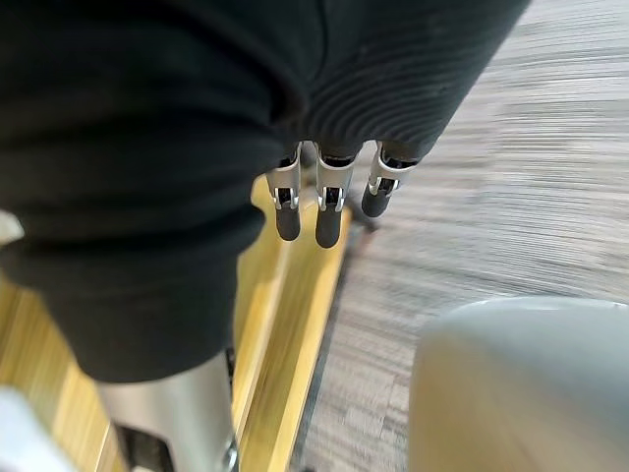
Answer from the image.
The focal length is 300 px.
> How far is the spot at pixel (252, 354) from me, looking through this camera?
36.8 cm
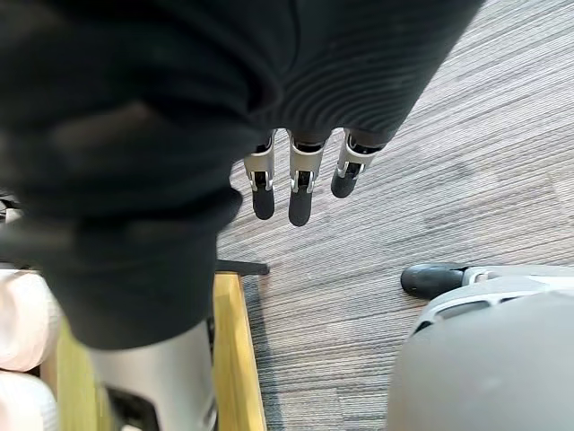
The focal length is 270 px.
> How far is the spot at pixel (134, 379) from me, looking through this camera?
5.4 cm
